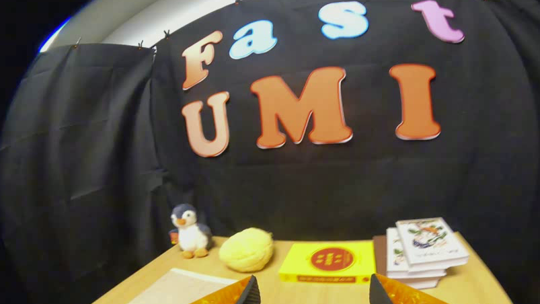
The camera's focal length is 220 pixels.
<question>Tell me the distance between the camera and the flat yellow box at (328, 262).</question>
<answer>20.3 in.</answer>
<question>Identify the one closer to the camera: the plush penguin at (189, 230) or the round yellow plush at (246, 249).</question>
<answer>The round yellow plush.</answer>
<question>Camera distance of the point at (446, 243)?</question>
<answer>15.2 in.</answer>
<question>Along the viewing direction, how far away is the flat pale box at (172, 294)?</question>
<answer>13.7 in.</answer>
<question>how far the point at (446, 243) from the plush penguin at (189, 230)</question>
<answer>33.7 in.</answer>
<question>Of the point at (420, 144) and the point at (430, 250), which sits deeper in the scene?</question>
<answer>The point at (420, 144).</answer>
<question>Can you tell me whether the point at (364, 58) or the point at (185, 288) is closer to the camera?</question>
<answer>The point at (185, 288).</answer>
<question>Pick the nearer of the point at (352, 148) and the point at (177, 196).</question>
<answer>The point at (352, 148).</answer>
